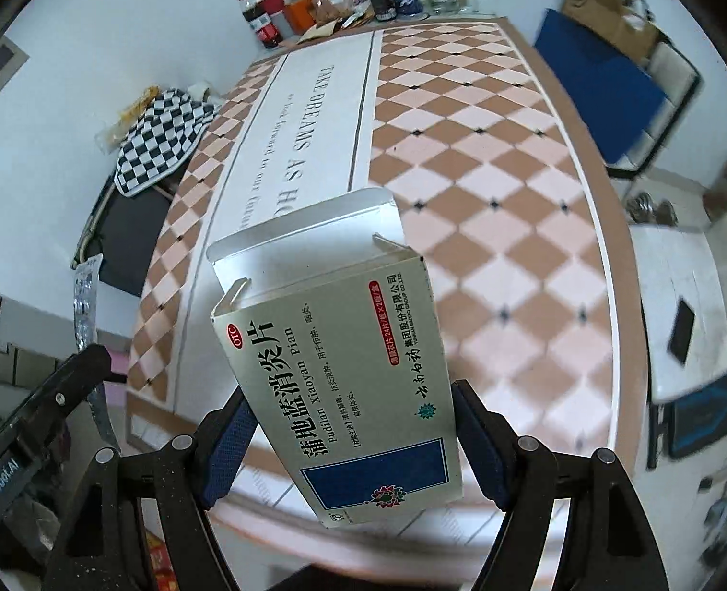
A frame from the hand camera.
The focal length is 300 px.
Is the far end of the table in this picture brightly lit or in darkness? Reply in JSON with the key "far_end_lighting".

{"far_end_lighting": "brightly lit"}

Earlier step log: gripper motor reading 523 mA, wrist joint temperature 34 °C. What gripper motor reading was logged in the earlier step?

The gripper motor reading was 523 mA.

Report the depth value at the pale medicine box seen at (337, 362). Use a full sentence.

The pale medicine box seen at (337, 362) lies at roughly 3.5 inches from the camera.

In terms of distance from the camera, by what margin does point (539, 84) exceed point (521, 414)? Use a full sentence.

Point (539, 84) sits deeper in the scene than point (521, 414), by 3.4 inches.

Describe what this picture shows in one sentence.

A black gripper holds an open, pale carton with Chinese writing above a long table covered with a brown and pale pink diamond-patterned cloth.

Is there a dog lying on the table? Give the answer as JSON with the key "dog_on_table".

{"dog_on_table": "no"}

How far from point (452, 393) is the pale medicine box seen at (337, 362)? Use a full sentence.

The straight-line distance between the pale medicine box seen at (337, 362) and point (452, 393) is 1.8 inches.

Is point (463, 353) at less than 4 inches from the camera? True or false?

False.

